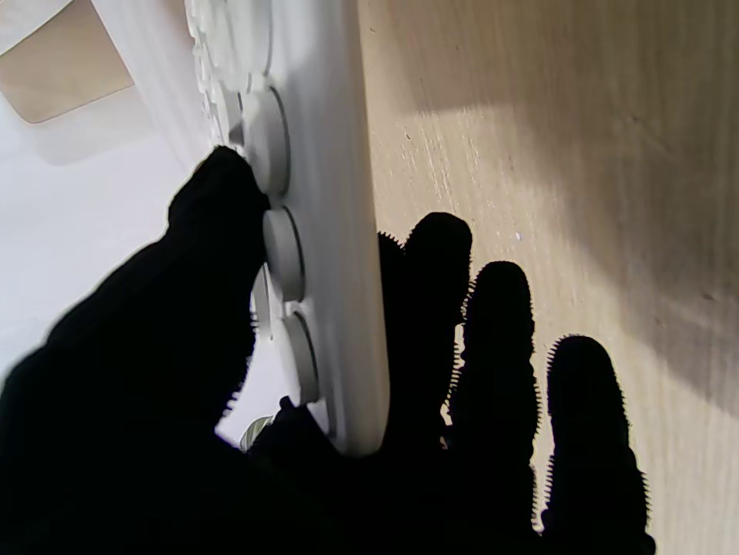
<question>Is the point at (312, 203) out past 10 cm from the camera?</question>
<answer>No.</answer>
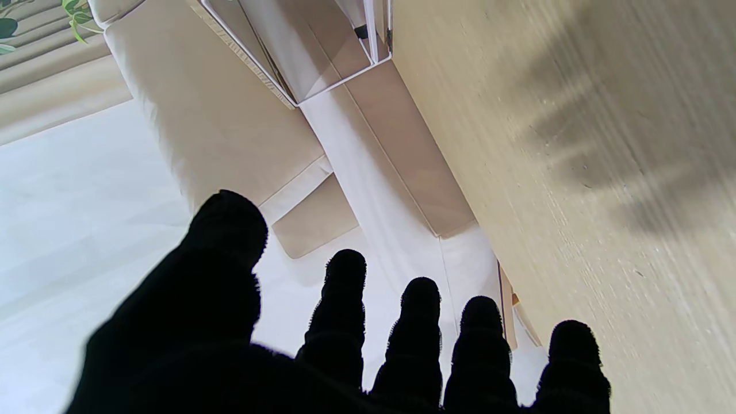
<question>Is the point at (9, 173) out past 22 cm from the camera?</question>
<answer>Yes.</answer>
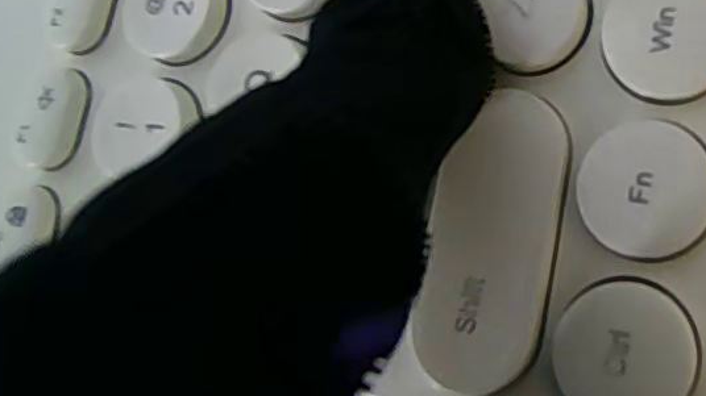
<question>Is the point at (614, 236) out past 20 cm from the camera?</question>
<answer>No.</answer>
